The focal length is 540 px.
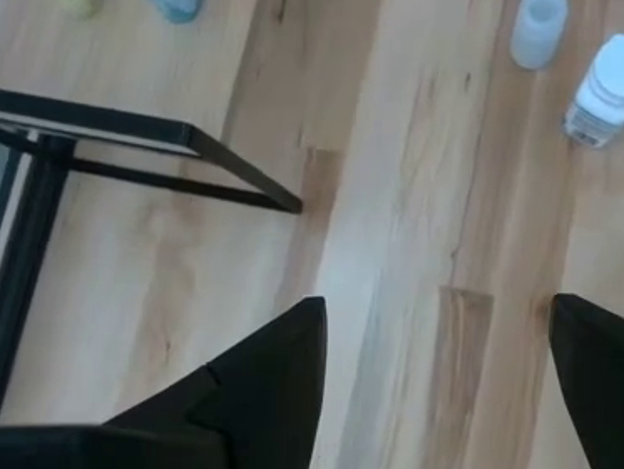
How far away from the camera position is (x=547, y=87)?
0.389 m

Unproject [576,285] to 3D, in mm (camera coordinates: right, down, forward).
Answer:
(189, 37, 366)

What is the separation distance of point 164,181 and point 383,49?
20.5 cm

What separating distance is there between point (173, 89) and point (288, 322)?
0.232m

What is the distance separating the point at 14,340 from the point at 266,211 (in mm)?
229

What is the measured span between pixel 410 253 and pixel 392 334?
61 mm

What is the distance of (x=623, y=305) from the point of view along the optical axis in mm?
356

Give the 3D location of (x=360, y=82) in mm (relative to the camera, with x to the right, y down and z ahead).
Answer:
(39, -120, 427)

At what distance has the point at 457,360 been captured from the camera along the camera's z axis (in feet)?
1.249

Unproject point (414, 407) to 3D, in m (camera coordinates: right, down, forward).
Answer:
(0.074, 0.125, 0.385)

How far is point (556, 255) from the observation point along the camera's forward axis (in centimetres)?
37.2

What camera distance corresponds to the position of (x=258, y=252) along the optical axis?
16.92 inches

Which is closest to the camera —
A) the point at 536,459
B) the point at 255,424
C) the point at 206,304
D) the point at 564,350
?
the point at 255,424

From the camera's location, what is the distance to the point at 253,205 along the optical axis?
1.426ft

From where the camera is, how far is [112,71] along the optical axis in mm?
307

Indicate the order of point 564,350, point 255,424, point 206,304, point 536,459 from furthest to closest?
point 206,304
point 536,459
point 564,350
point 255,424

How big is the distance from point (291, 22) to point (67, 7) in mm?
188

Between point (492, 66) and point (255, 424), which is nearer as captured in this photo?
point (255, 424)

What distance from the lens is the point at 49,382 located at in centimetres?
45.9

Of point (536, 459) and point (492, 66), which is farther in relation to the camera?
point (492, 66)

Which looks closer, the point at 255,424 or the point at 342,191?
the point at 255,424

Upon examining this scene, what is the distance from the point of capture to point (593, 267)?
1.195ft

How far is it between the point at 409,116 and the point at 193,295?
218 mm
